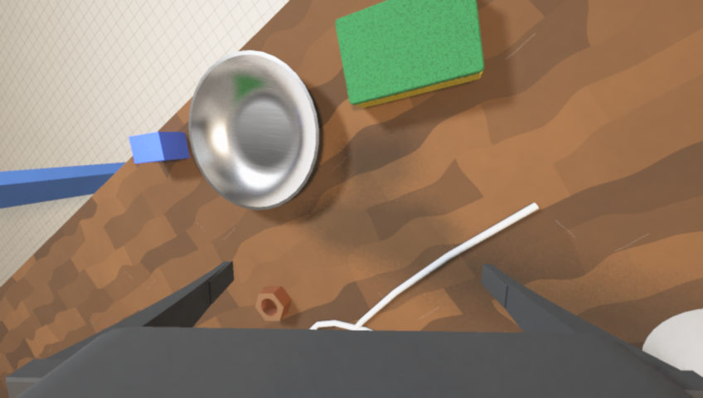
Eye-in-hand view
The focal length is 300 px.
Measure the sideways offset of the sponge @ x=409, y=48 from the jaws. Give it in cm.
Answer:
Right by 3.6 centimeters
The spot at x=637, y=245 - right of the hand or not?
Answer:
Yes
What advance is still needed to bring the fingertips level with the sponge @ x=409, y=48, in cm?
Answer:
Around 10.5 centimeters
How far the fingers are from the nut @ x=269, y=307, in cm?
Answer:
Around 24.1 centimeters
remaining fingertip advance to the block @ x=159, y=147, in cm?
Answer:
Around 18.5 centimeters
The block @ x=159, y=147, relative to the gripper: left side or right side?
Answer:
Left
